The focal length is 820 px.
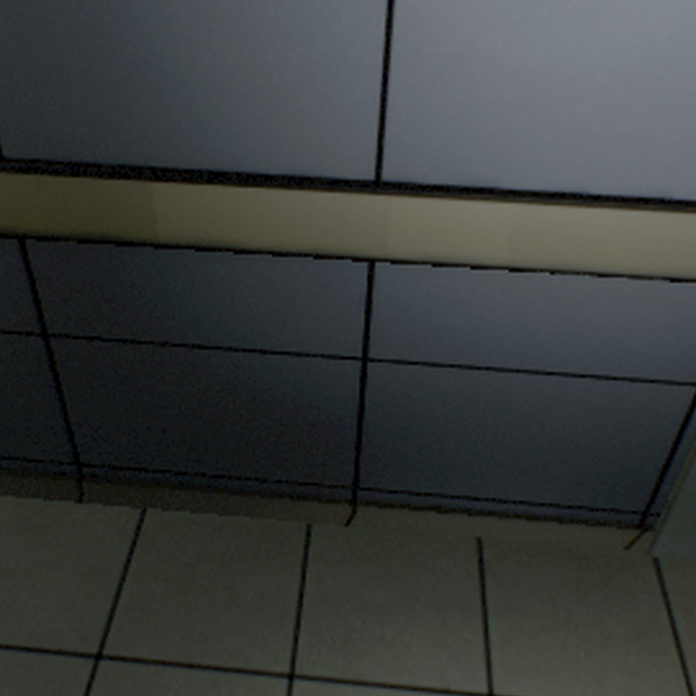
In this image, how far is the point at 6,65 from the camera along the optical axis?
1.61 metres

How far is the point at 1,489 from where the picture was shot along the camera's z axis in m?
2.44

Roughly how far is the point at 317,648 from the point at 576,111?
1444 mm

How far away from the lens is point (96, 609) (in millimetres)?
2182

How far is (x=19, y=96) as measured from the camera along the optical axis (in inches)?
64.9

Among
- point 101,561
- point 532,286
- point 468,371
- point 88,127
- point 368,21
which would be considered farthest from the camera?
point 101,561

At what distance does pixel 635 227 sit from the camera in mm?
1710

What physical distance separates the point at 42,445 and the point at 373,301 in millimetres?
1096

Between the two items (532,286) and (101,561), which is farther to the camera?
(101,561)

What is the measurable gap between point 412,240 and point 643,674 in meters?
1.29

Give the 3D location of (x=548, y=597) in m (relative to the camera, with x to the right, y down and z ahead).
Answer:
(0.54, 0.69, 2.30)

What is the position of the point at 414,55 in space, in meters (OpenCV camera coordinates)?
(0.12, -0.55, 1.56)

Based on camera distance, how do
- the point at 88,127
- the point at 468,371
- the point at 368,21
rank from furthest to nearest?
the point at 468,371 → the point at 88,127 → the point at 368,21

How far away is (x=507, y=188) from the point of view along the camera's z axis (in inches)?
68.0

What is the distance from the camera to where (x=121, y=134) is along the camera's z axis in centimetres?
169

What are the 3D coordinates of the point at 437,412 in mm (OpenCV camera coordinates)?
(226, 169, 2150)

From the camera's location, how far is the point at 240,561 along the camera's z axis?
91.7 inches

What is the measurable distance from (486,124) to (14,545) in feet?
5.71

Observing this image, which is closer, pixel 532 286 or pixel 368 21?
pixel 368 21

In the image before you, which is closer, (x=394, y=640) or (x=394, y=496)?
(x=394, y=640)

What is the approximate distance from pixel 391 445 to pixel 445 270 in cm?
59

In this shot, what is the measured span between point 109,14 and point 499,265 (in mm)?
933

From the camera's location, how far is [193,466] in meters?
2.35
